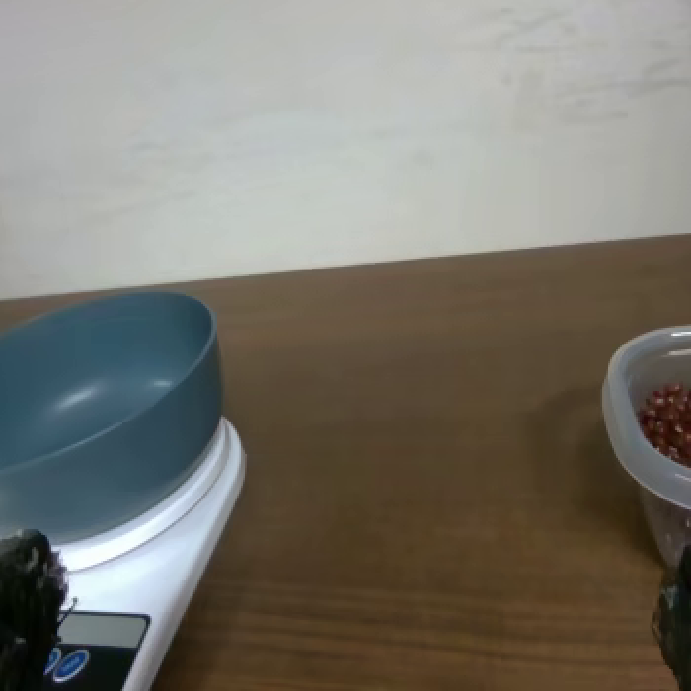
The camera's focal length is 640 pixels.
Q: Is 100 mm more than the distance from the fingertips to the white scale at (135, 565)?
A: No.
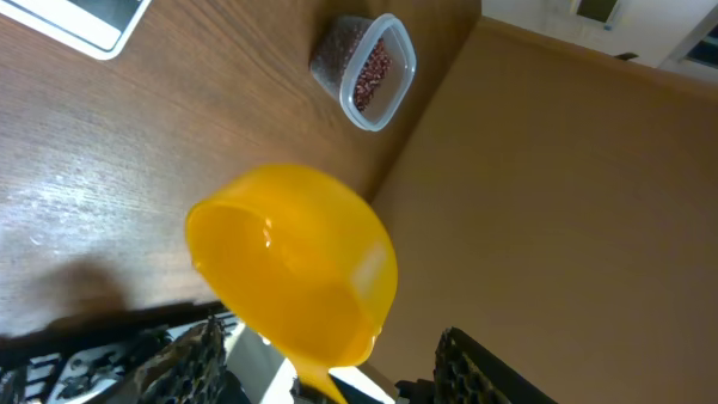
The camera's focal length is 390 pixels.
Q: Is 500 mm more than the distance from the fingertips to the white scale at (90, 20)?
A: Yes.
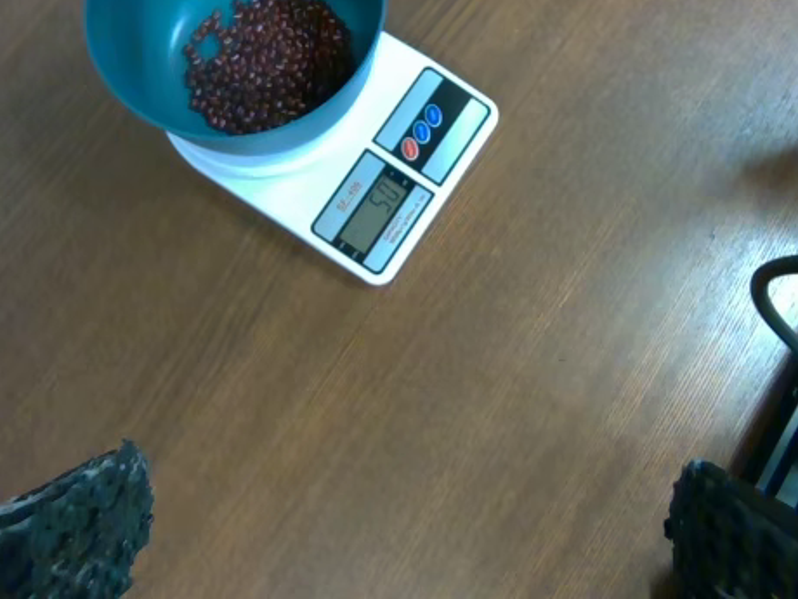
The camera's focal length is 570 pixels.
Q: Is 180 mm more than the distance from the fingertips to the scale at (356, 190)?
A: No.
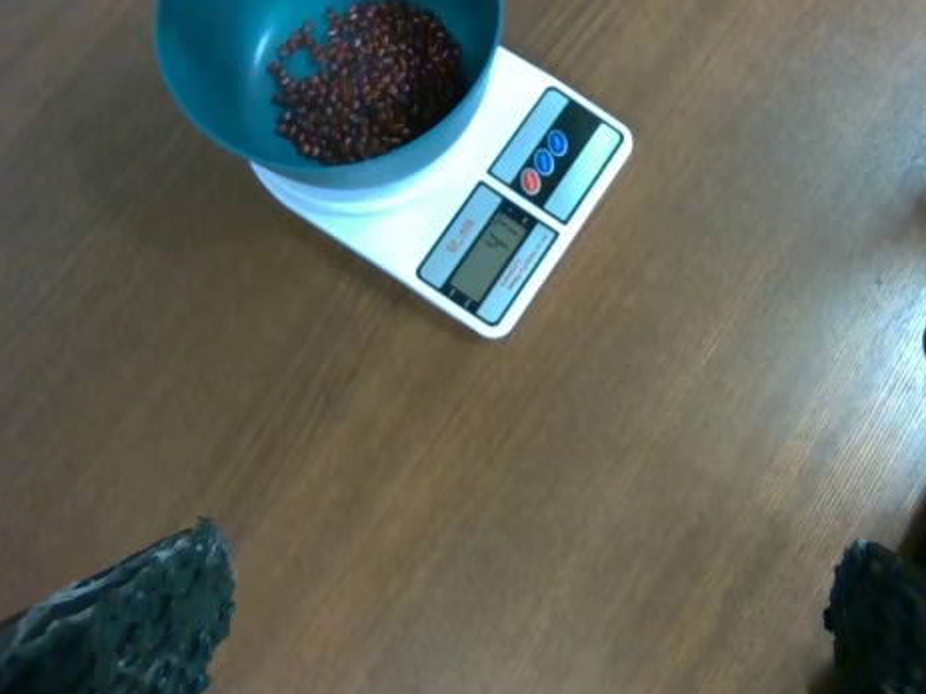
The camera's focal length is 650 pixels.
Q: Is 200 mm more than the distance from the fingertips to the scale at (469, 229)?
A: No.
